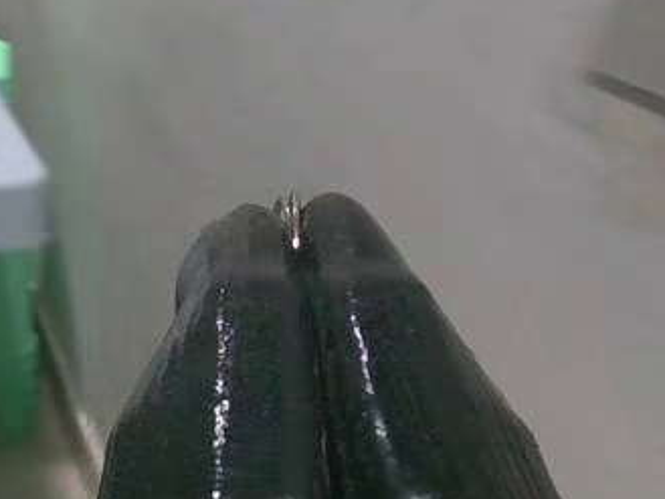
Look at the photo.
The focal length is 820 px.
1. Depth estimate for the surface at 409,417, please. [mm] Number only.
65
2. Straight-line distance, the surface at 73,360 to the surface at 490,114 in mm? Number only.
927
3. Not the pixel distance, the real one: how far is the surface at 661,188 from the surface at 599,306 in mm? Number only.
59
4. If I drew a straight line from the surface at 613,326 to the surface at 364,63, how long would it be in mm? Number only.
218
5. The surface at 613,326 is how far from the camera in mm? Number only.
363
